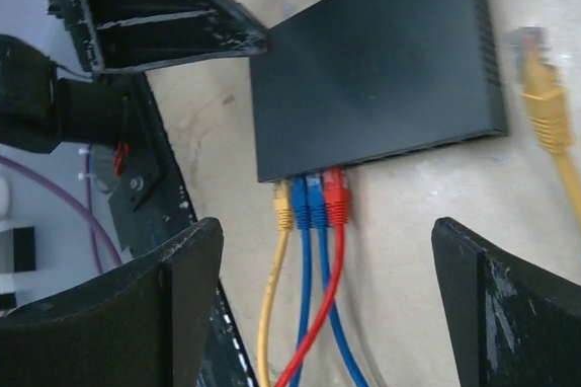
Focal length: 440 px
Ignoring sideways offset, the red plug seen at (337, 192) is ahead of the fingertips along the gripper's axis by 9.0 cm.
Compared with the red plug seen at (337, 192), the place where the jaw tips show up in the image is lower.
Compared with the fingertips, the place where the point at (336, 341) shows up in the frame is lower.
